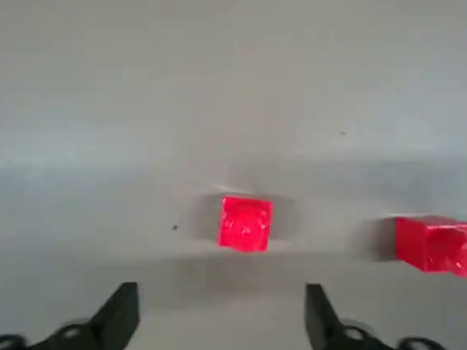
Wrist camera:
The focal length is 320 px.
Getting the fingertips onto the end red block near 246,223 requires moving 11 millimeters to the right, 23 millimeters up and 46 millimeters forward.
